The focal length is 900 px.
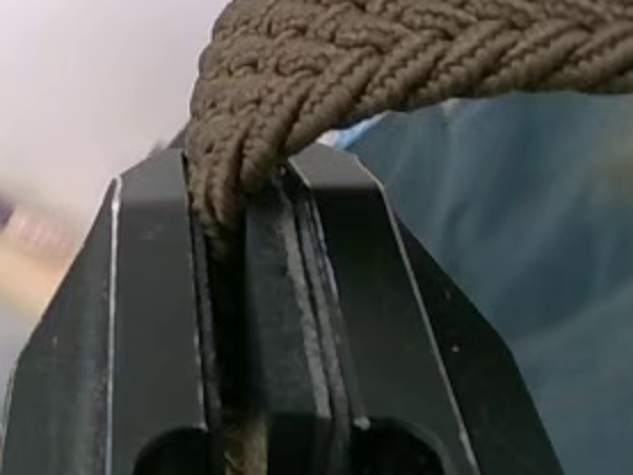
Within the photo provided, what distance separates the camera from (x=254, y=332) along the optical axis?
6.6cm

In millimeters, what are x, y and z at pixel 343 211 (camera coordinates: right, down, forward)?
(2, -2, 74)

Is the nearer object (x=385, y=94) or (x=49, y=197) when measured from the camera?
(x=385, y=94)

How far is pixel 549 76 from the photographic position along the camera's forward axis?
7.0 cm

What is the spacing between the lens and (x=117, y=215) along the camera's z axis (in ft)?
0.24

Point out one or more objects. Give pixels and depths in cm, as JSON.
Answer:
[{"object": "woven strap", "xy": [529, 5], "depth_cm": 7.0}]

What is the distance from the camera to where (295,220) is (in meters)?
0.07

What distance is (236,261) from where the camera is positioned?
0.07 m

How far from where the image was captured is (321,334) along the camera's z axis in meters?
0.07

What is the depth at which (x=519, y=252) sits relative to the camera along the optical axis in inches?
14.56

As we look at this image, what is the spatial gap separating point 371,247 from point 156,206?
0.02 m

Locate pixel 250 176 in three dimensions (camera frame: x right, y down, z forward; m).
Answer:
(-0.006, -0.005, 0.073)

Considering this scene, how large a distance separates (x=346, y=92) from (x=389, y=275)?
1.5 cm

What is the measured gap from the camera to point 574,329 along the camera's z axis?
0.32m

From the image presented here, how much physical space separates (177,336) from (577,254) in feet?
0.97

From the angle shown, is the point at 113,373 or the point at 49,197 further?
the point at 49,197
